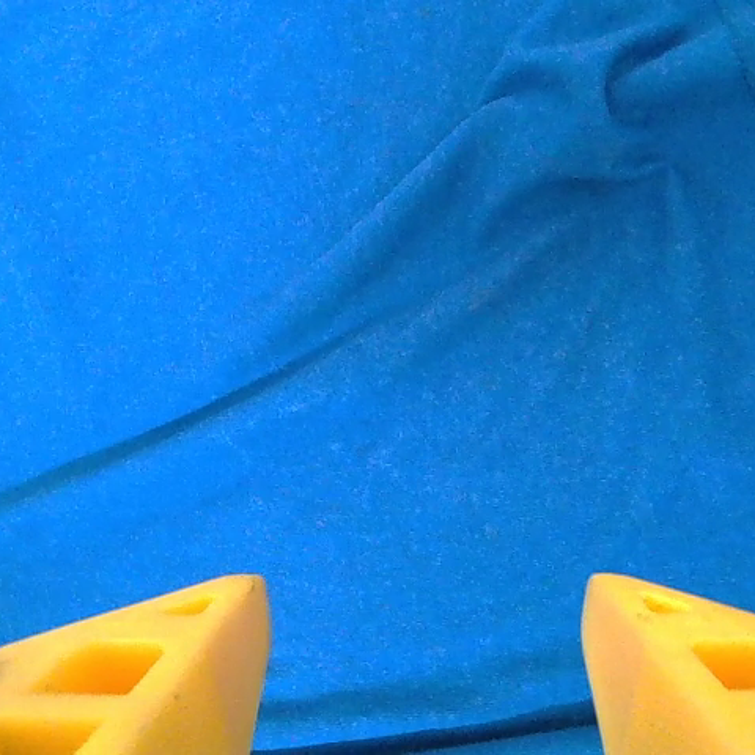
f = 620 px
How far is the plain blue cloth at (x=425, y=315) from my fingertips? Answer in a sentence.
The gap between the jaw tips and the plain blue cloth is about 9.1 centimetres.
